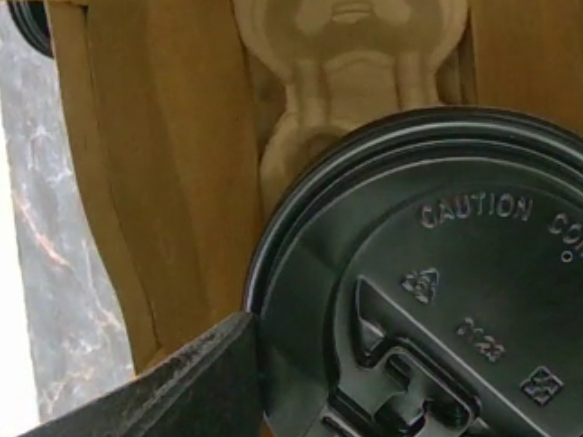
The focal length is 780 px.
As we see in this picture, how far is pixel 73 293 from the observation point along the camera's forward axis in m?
0.682

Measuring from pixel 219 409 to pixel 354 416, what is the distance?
39 mm

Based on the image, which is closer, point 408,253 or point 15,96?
point 408,253

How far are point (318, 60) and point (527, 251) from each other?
6.04 inches

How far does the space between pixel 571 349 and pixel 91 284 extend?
1.856 feet

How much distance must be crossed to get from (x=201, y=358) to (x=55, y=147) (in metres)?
0.549

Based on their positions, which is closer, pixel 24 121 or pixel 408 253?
pixel 408 253

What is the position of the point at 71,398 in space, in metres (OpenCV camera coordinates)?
(-0.184, 0.156, 0.734)

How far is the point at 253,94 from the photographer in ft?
0.916

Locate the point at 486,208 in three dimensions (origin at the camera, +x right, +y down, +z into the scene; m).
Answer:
(0.034, -0.002, 0.135)

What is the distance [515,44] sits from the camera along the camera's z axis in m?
0.235

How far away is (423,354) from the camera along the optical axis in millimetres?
144

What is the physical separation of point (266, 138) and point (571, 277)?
6.55 inches

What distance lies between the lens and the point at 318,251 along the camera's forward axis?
0.142 metres

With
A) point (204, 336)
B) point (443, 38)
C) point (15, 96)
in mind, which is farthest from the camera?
point (15, 96)

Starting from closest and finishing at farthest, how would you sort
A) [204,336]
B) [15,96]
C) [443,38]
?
[204,336]
[443,38]
[15,96]

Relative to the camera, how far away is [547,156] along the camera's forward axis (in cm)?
13.4

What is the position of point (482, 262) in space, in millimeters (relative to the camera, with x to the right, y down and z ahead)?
(34, 8, 137)

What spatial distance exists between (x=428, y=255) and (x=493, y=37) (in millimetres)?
132

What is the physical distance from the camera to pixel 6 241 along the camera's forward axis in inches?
28.44

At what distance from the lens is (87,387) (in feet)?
2.339

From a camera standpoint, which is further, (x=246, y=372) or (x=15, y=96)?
(x=15, y=96)

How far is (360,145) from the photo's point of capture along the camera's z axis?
0.467 feet
